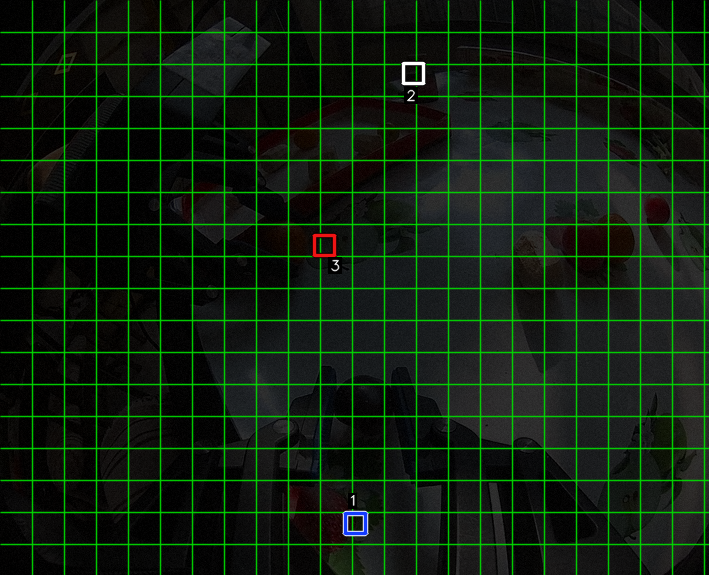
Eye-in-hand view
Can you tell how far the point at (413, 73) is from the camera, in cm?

32.7 cm.

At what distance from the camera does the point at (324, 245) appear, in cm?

The depth is 20.7 cm.

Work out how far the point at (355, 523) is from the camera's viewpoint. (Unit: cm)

The camera is 9.6 cm from the point at (355, 523).

